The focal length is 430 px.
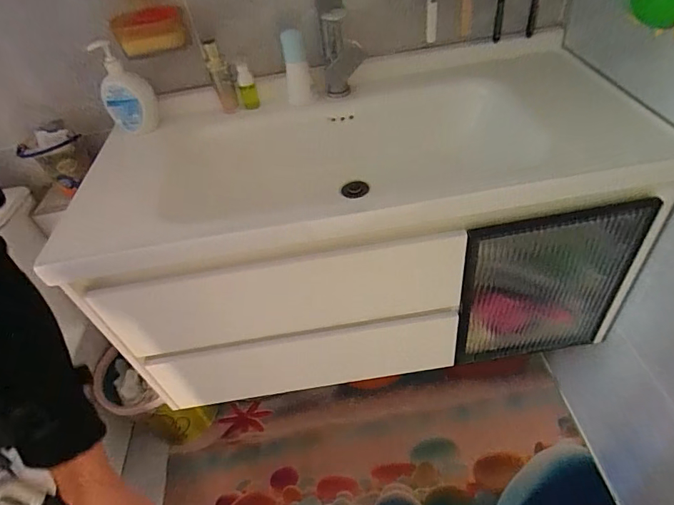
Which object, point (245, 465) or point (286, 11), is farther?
point (245, 465)

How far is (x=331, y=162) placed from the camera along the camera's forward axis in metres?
0.946

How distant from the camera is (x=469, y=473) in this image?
3.642 feet

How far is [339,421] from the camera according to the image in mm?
1261

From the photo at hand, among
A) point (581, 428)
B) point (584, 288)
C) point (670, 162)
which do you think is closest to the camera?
point (670, 162)

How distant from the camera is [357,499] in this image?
1106 millimetres

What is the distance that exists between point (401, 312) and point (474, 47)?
1.955 ft

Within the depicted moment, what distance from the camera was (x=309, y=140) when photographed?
934mm

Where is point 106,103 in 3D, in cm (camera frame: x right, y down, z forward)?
(-47.7, -30.7, 90.1)

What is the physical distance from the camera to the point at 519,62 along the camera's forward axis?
93.3 cm

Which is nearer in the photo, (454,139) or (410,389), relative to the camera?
(454,139)

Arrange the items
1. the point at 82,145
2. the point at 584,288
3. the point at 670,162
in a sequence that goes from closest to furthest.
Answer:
1. the point at 670,162
2. the point at 584,288
3. the point at 82,145

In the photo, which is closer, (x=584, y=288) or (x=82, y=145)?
(x=584, y=288)

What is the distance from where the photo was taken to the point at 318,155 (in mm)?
941

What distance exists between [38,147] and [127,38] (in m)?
0.347

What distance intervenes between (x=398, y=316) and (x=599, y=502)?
0.757 meters

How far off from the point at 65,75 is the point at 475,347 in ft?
3.420

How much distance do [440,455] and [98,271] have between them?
96.0 cm

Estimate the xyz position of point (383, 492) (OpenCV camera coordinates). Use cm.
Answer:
(12.3, 63.7, 110.5)

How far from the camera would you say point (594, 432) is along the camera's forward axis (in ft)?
3.524

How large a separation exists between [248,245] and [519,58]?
72.8cm

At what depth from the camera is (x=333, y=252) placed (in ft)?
2.295

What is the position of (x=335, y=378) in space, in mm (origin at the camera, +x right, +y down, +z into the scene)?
(-2, 284, 948)
